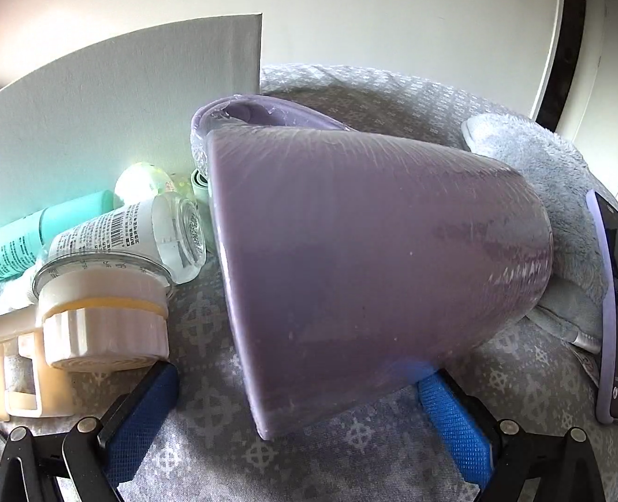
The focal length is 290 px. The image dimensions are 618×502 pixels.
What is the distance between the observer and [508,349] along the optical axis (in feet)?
0.39

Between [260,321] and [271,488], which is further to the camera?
[271,488]

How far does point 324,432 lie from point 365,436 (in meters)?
0.02

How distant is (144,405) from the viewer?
7.2 centimetres

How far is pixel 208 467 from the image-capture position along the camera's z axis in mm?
80

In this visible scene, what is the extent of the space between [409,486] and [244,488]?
6.3 cm

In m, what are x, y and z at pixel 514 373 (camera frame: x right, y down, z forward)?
(0.105, 0.058, 0.110)

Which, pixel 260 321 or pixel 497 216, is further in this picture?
pixel 497 216

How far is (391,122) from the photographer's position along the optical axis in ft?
0.91

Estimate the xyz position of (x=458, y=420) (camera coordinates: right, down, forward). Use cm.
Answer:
(4.6, 4.9, 6.7)

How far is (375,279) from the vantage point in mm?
61

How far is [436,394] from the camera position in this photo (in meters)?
0.09

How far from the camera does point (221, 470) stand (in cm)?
8.0

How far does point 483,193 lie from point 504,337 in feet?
0.30

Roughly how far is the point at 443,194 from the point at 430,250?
18 millimetres

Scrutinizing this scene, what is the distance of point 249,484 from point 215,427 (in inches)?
1.02

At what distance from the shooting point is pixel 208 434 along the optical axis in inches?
3.51

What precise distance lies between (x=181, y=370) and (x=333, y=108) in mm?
285

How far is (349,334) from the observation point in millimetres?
60

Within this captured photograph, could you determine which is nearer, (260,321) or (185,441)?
(260,321)

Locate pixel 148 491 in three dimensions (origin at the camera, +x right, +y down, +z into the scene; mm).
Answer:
(-61, 90, 68)
